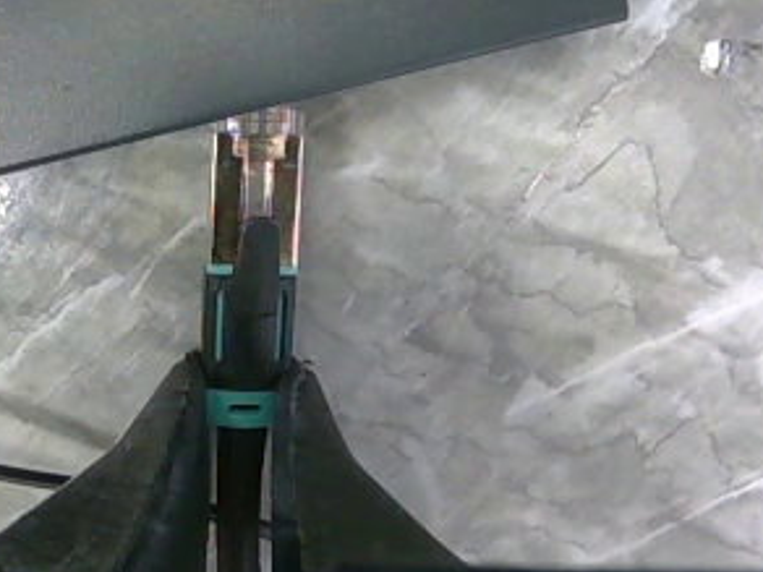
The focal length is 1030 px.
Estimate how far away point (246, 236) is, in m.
0.137
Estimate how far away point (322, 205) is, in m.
0.147
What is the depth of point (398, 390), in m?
0.153
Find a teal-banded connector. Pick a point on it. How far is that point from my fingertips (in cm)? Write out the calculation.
Where the fingertips would meet: pixel (241, 391), depth ≈ 14.9 cm
Teal-banded connector: pixel (244, 309), depth ≈ 13.6 cm
Forward = object depth - fingertip depth = 13.6 - 14.9 = -1.3 cm
Right of the fingertips ≈ 0.1 cm
Down from the fingertips ≈ -1.2 cm
Straight-line distance = sqrt(forward^2 + right^2 + down^2) = sqrt((-1.3)^2 + 0.1^2 + (-1.2)^2) = 1.8 cm
